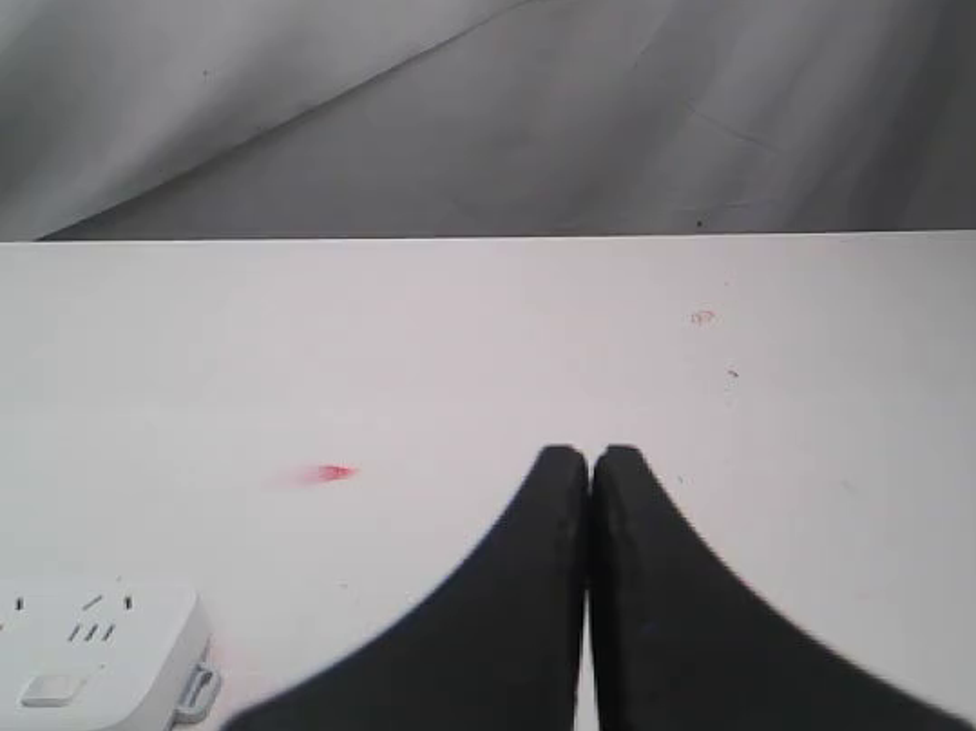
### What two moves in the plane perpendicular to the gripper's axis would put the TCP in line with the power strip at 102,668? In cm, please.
left 16.3 centimeters / down 15.1 centimeters

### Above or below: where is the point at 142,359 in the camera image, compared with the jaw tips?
above

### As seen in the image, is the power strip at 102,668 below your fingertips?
yes

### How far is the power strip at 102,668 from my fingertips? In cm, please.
about 26.6 centimeters

